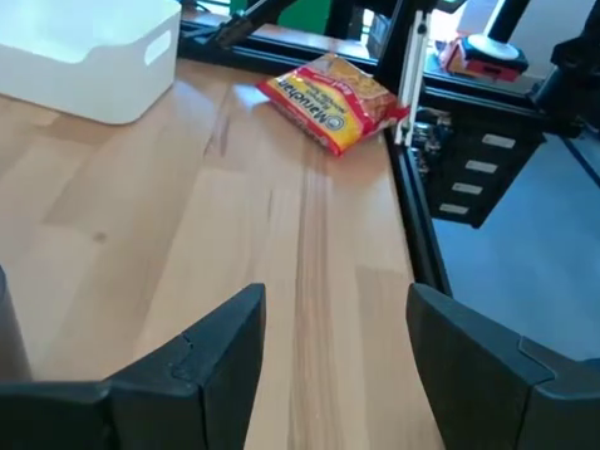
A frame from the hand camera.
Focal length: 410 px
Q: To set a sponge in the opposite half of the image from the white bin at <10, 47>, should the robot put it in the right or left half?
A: right
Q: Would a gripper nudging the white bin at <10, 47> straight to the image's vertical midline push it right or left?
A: right
